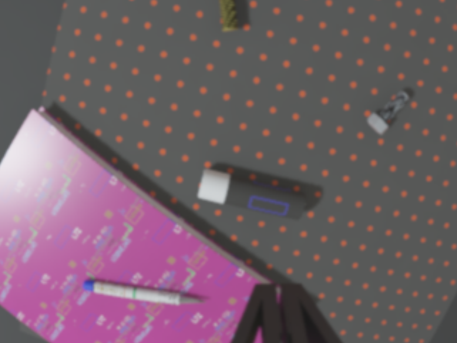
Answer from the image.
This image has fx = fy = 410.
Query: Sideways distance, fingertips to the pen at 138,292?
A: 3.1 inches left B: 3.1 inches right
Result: A: 3.1 inches left
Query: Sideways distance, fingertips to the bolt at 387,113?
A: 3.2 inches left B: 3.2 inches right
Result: B: 3.2 inches right
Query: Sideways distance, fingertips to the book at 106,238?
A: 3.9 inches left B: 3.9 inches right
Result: A: 3.9 inches left
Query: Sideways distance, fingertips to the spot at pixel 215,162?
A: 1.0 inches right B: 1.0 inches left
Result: B: 1.0 inches left
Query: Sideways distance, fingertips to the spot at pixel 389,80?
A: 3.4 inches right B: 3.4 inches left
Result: A: 3.4 inches right
